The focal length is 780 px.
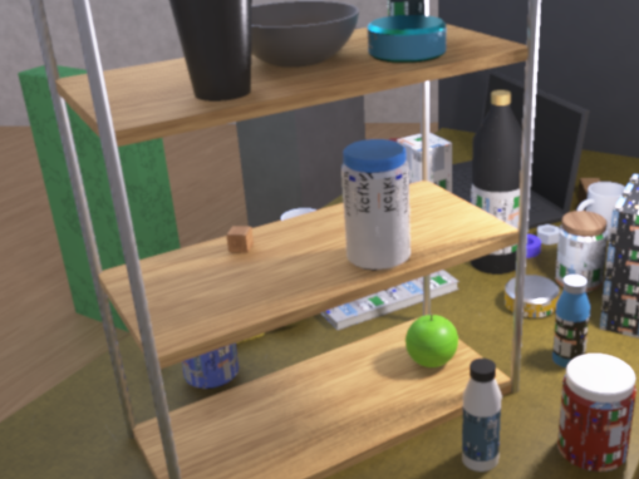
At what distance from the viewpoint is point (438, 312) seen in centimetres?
124.8

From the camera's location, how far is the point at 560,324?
1072mm

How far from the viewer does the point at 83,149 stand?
2663 millimetres

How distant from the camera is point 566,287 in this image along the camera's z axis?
1051 millimetres

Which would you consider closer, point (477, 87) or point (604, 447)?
point (604, 447)

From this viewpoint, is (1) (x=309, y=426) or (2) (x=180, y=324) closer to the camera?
(2) (x=180, y=324)

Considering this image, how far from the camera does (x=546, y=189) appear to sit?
1.549 metres

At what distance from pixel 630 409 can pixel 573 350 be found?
20.5 centimetres

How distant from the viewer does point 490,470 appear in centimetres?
93.0

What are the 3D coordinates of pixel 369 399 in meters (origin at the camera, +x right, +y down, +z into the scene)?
(0.067, 0.213, 1.047)

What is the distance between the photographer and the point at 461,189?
1641 millimetres

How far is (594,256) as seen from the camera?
1.231 meters

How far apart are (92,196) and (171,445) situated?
2.060 meters

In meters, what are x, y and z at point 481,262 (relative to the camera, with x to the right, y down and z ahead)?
(0.281, 0.040, 1.345)

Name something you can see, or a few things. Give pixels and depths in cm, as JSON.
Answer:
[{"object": "bottle", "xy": [571, 321], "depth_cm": 105.8}, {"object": "bowl", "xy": [300, 38], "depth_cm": 77.5}, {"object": "block", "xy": [240, 240], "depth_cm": 94.5}, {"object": "box", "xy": [637, 255], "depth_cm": 108.9}]

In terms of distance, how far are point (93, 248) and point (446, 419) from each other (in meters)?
0.486

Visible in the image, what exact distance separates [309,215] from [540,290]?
1.380 ft

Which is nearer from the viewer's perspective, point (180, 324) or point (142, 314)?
point (142, 314)
